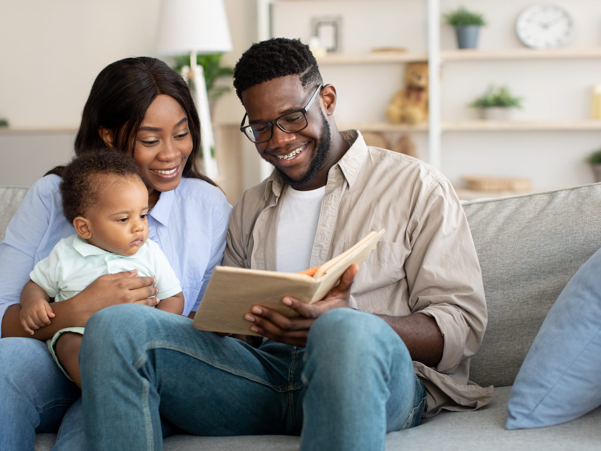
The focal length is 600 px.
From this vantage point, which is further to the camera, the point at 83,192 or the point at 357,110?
the point at 357,110

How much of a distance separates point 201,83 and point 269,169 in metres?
0.88

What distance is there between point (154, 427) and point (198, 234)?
642mm

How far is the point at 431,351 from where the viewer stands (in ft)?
4.15

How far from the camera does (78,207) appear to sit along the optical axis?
4.58 feet

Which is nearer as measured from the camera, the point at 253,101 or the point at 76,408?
the point at 76,408

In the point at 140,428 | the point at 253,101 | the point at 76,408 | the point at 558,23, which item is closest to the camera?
the point at 140,428

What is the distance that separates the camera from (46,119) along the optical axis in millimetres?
4807

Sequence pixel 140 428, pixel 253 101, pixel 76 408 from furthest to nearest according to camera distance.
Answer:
pixel 253 101, pixel 76 408, pixel 140 428

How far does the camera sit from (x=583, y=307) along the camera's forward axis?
1115mm

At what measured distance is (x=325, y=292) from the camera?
1.13 metres

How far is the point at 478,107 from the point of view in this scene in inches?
170

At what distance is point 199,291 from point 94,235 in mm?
339

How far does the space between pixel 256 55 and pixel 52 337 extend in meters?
0.85

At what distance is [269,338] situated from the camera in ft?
4.55

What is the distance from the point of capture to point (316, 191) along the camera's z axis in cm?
160

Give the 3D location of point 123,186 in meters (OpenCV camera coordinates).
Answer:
(-0.41, -0.09, 1.38)

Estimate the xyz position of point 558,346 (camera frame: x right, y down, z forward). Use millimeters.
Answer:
(476, 224, 1120)

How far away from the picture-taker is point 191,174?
69.6 inches

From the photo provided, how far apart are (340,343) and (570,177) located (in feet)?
13.0

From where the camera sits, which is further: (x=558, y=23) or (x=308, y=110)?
(x=558, y=23)

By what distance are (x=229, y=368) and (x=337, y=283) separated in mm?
273

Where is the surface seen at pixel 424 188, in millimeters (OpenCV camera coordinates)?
(293, -87, 1424)
